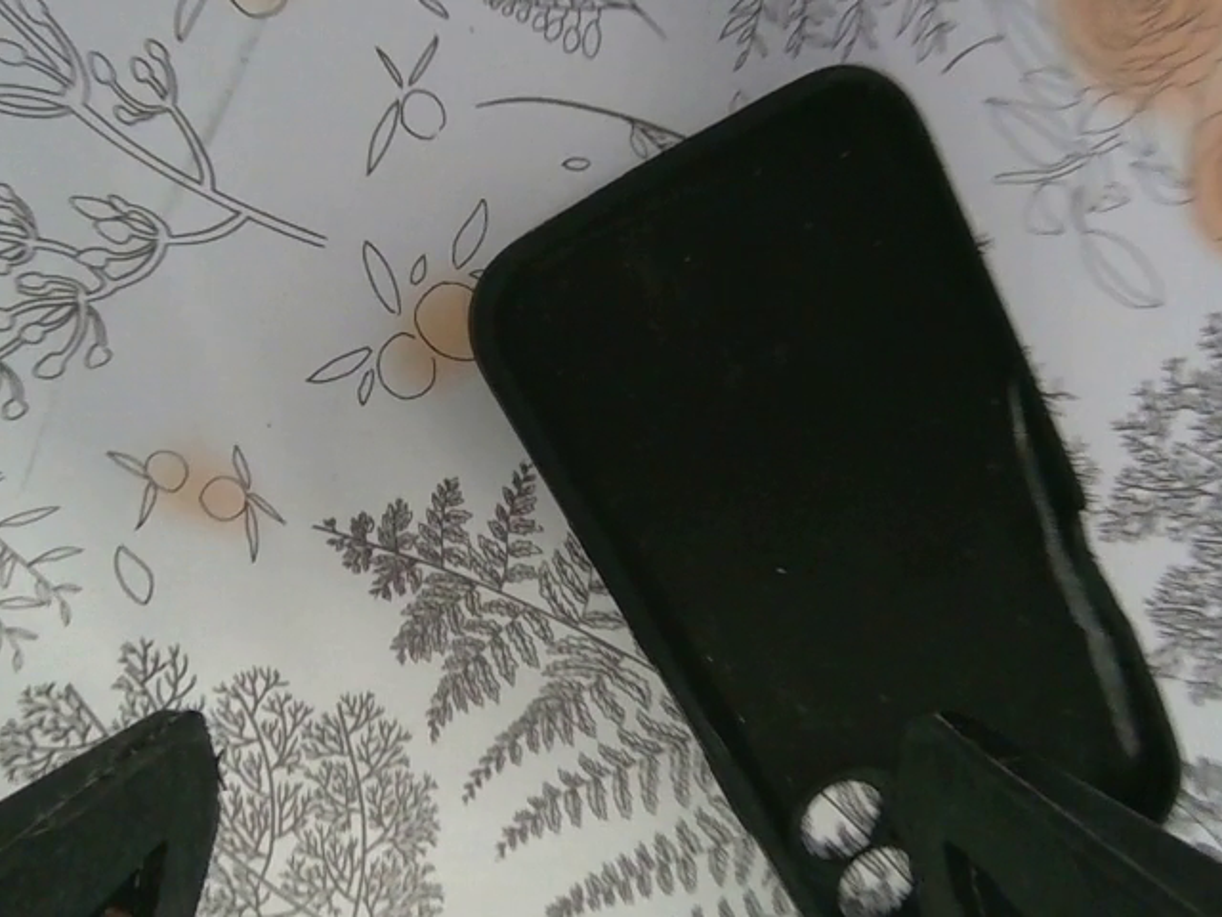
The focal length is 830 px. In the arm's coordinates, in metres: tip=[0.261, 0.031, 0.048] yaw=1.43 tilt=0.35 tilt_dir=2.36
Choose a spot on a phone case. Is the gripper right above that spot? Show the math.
Phone case: pixel (821, 478)
Spot straight below the gripper: (508, 630)
Error right in the image ≈ 0.054 m
Error up in the image ≈ 0.023 m
Image right, in the arm's axes = (cos(yaw), sin(yaw)) = (cos(1.43), sin(1.43)) = (0.140, 0.990)
Image up, in the arm's axes = (-sin(yaw), cos(yaw)) = (-0.990, 0.140)
Move = error right × image right + error up × image up = 0.054 × (0.140, 0.990) + 0.023 × (-0.990, 0.140) = (-0.015, 0.057) m
Target = tip + move = (0.261, 0.031) + (-0.015, 0.057) = (0.246, 0.088) m
Distance to move = √((-0.015)² + 0.057²) = 0.059 m
Lined up (within 0.02 m)? 0.059 ≥ 0.02, so no
